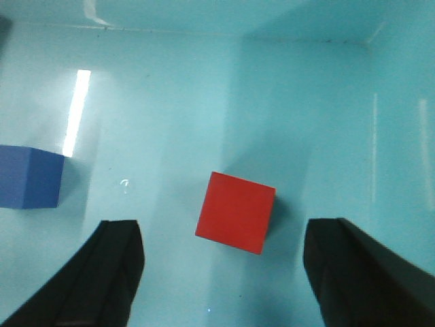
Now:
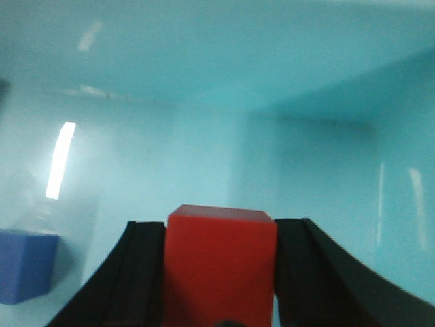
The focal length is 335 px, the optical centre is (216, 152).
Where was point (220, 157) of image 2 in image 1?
[216, 80]
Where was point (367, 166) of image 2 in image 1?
[359, 83]
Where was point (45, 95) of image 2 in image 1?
[47, 28]
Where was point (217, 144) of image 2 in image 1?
[213, 69]
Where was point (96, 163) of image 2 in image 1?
[97, 90]
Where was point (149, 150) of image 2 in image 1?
[147, 77]
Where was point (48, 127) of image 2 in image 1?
[51, 59]
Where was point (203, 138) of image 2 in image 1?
[199, 63]
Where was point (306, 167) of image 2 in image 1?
[299, 86]
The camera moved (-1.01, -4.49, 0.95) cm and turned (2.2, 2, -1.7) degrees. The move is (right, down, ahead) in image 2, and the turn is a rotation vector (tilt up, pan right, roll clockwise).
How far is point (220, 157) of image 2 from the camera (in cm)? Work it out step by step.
In image 1: (216, 80)
Lens distortion: small
Without the rotation = (216, 80) rotated by (-2.2, -2, 1.7) degrees = (206, 93)
Disparity in y = 93 - 157 = -64 px
Pixels from centre = 93 - 152 = -59 px
Depth = (focal length * move down - pixels from centre * move ahead) / disparity = (335 * (-4.49) - (-59) * 0.95) / (-64) = (-1504.15 - (-56.05)) / (-64) = -1448.1 / (-64) = 22.6 cm
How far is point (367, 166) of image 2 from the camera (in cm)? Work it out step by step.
In image 1: (359, 83)
Lens distortion: small
Without the rotation = (359, 83) rotated by (-2.2, -2, 1.7) degrees = (346, 101)
Disparity in y = 101 - 166 = -65 px
Pixels from centre = 101 - 152 = -51 px
Depth = (focal length * move down - pixels from centre * move ahead) / disparity = (335 * (-4.49) - (-51) * 0.95) / (-65) = (-1504.15 - (-48.45)) / (-65) = -1455.7 / (-65) = 22.4 cm
